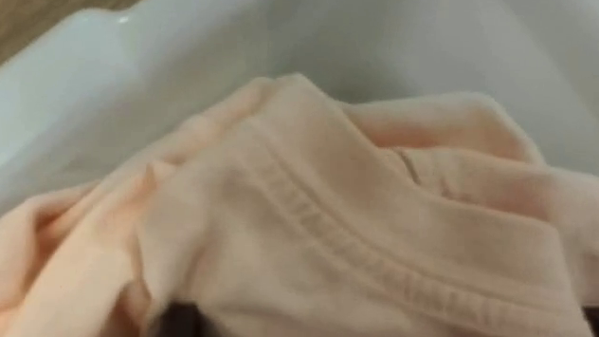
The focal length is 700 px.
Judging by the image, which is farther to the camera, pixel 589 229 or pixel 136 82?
pixel 589 229

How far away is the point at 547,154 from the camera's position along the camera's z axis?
0.189 m

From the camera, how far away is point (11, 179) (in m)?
0.126

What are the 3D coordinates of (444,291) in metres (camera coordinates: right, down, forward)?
(0.029, 0.025, 0.141)

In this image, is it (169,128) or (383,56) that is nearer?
(169,128)

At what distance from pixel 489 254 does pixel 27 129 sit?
9.4 cm

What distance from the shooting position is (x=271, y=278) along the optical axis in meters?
0.140

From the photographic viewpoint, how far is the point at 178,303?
143mm

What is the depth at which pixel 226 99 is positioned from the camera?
0.160m

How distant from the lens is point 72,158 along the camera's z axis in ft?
0.436

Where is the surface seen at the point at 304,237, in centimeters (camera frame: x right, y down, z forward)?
(0.1, 1.4, 14.3)

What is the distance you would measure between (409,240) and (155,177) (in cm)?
5.5

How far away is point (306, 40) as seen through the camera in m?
0.165

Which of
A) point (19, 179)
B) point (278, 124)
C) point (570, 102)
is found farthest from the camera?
point (570, 102)

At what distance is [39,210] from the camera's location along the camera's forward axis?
0.138 m

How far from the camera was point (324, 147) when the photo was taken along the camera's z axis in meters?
0.150

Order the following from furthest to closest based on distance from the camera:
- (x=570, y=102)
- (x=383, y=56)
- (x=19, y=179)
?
(x=383, y=56) → (x=570, y=102) → (x=19, y=179)

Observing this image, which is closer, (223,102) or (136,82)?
(136,82)

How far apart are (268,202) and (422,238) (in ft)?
0.107

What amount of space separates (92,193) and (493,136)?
9.2cm

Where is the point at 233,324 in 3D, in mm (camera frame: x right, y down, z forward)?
(-13, 32, 139)

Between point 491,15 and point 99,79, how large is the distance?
0.310ft

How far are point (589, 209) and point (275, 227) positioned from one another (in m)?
0.068
